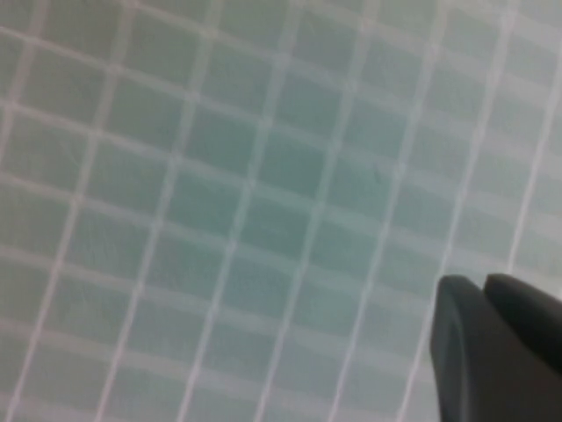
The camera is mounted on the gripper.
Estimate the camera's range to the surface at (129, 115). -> 334 mm
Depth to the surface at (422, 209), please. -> 375 mm
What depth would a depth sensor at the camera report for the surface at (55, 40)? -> 326 mm
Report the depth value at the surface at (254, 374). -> 347 mm
